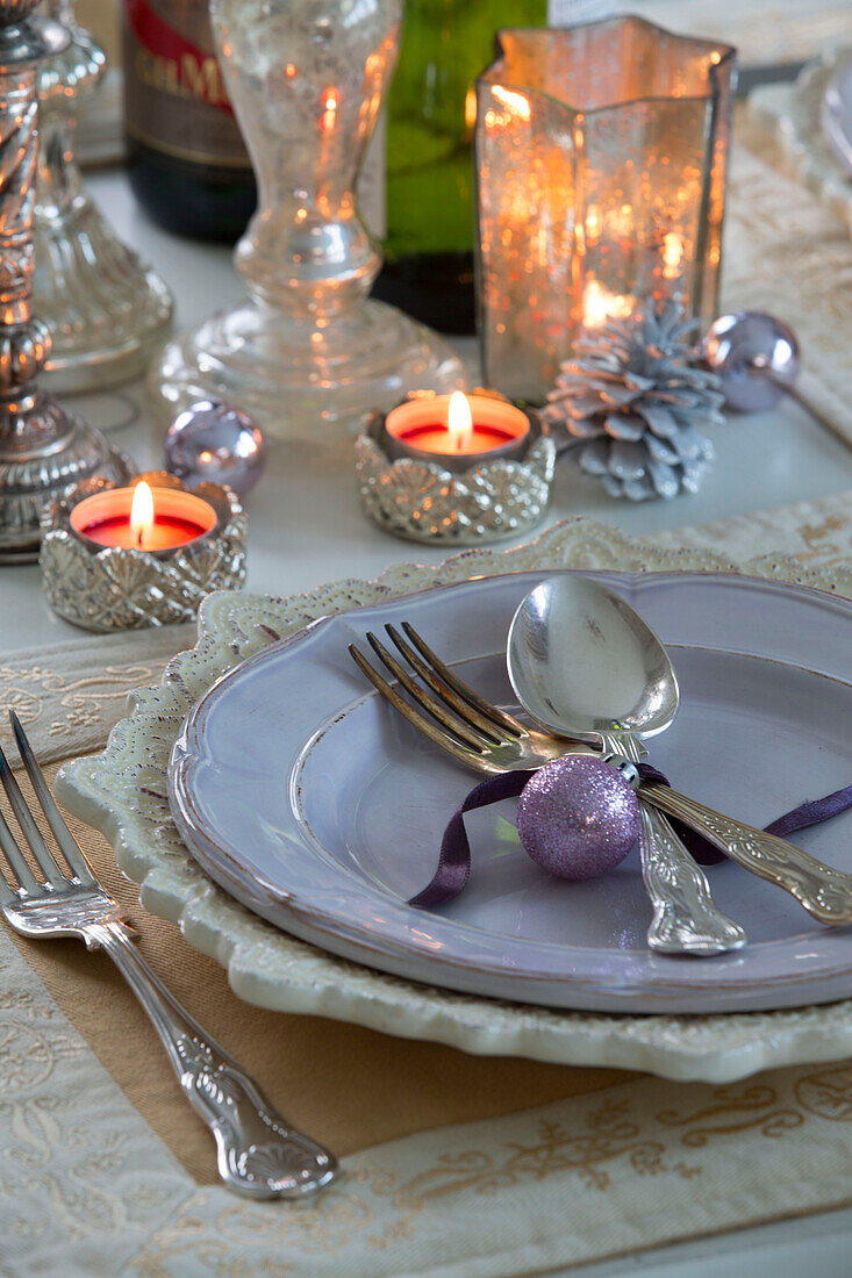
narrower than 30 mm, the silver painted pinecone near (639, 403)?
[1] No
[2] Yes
[1] No
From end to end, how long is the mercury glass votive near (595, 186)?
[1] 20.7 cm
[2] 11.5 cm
[2] 11.5 cm
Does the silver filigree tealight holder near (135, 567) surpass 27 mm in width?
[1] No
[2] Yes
[2] Yes
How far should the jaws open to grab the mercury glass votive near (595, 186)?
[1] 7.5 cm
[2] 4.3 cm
[1] 7.5 cm
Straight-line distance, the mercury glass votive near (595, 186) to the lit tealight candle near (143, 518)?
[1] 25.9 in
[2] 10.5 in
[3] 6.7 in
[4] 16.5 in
[3] 6.7 in
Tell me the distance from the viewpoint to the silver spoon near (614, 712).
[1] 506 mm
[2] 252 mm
[1] 506 mm
